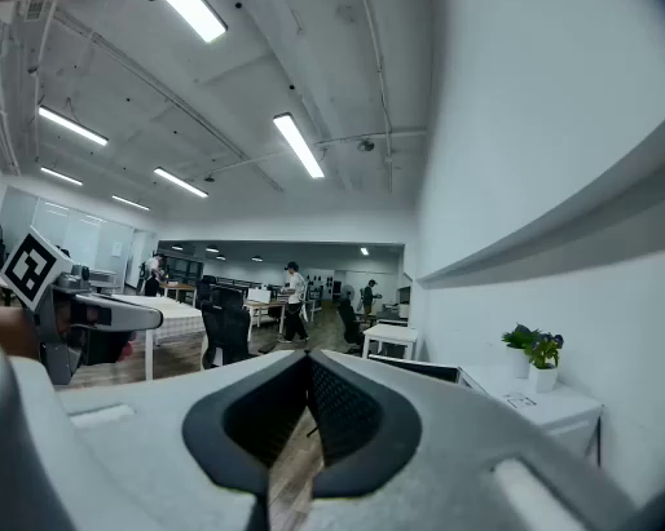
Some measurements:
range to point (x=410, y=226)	3.42 m.
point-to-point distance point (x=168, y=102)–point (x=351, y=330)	4.64 m.
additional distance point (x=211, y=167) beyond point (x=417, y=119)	1.66 m.
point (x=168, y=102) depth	1.71 m.
